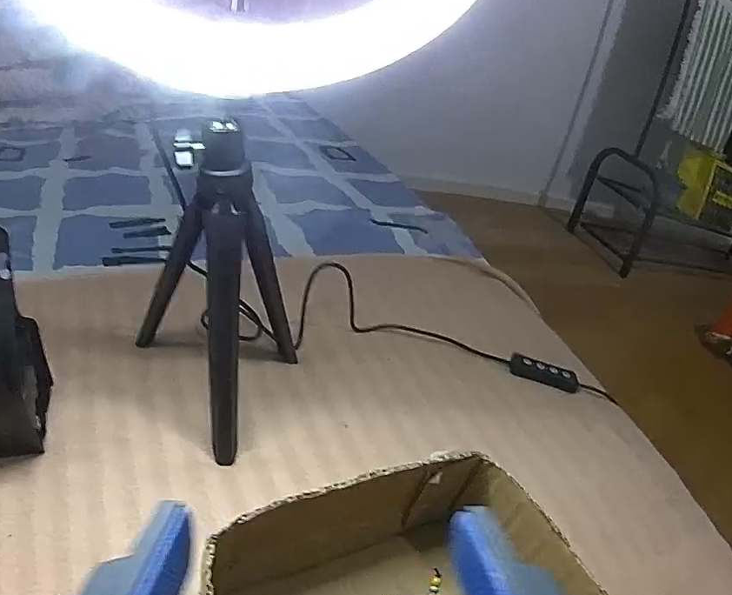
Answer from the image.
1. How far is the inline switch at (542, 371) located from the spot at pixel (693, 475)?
~78.3 centimeters.
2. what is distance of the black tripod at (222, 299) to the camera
~30.8 centimeters.
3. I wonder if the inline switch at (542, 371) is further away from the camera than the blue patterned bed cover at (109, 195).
No.
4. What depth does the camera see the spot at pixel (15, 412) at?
~25.8 centimeters.
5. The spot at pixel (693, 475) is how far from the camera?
~95.5 centimeters.
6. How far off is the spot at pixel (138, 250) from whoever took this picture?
~54.0 centimeters.
